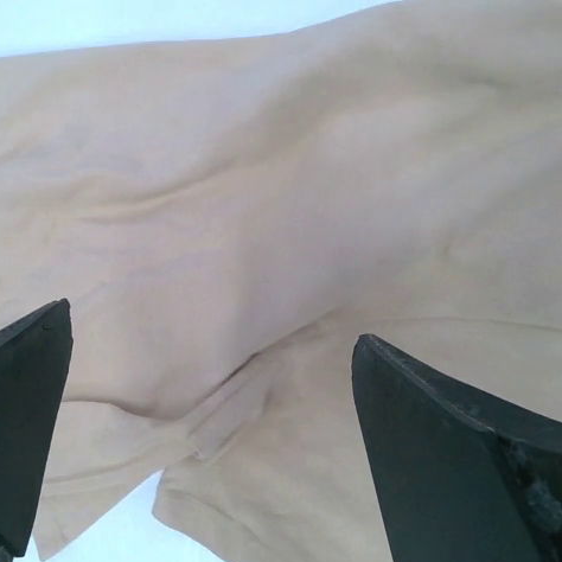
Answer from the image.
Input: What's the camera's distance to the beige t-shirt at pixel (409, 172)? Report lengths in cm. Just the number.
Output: 26.2
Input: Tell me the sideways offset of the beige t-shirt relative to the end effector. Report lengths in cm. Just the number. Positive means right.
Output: +10.2
